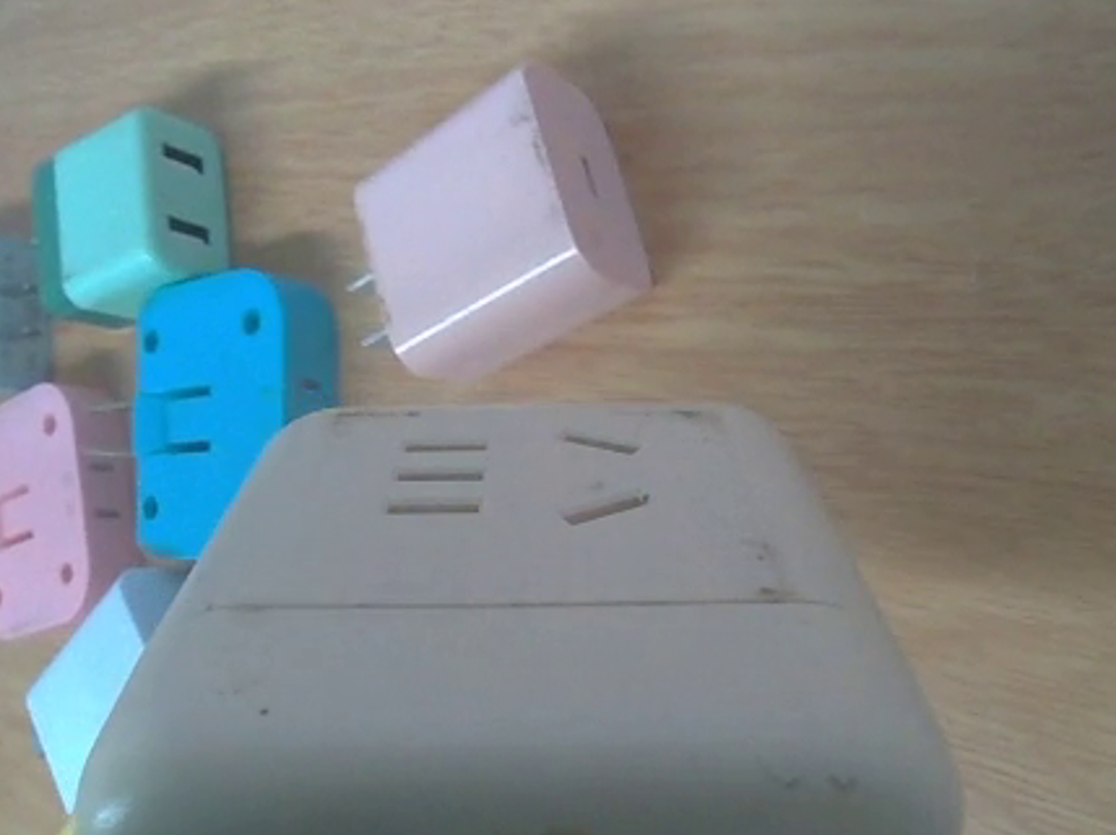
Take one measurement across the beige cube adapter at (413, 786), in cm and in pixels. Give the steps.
Real size ≈ 5.6 cm
Opposite edges: (79, 786), (958, 786)
Size in pixels = 958 − 79 = 879 px
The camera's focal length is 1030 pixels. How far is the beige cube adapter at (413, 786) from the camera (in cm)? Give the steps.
Distance from the camera = focal length × real size ÷ size in pixels = 1030 × 5.6 ÷ 879 = 6.6 cm
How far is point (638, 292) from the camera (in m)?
0.180
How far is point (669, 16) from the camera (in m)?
0.184
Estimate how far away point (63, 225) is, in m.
0.246
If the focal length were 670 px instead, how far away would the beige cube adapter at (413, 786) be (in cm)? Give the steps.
Distance from the camera = focal length × real size ÷ size in pixels = 670 × 5.6 ÷ 879 = 4.3 cm
